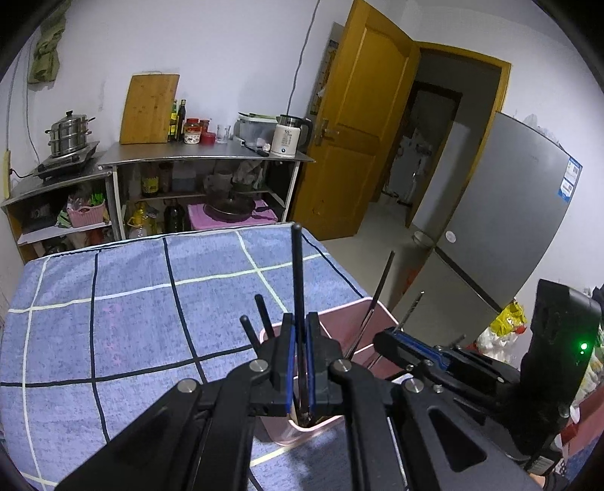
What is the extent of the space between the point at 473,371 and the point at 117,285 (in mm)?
497

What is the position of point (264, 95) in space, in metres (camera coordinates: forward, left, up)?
(1.282, 0.230, 1.111)

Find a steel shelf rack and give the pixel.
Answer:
(204, 162)

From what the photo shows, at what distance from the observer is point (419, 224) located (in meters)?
2.785

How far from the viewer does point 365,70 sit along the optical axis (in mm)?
1108

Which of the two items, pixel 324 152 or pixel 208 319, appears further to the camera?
pixel 324 152

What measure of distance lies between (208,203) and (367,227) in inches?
69.14

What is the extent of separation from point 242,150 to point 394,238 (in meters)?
1.951

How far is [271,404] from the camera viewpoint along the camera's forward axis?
6.5 cm

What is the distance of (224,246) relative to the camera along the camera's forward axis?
0.483 metres

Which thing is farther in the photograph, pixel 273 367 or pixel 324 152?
pixel 324 152

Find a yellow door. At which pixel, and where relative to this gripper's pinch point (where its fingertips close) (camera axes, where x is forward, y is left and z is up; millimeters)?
[362,125], offset (1288, -459, 994)

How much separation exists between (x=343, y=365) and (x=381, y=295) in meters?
1.658

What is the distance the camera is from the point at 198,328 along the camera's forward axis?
316mm

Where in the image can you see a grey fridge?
[506,212]

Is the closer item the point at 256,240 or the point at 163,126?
the point at 256,240

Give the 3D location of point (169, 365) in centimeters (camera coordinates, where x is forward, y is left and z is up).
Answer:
(25.6, 17.4, -14.3)

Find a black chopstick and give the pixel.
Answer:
[297, 272]

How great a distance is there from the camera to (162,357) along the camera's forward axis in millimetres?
260

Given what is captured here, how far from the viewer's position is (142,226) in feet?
3.835

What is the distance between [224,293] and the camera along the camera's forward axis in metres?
0.388
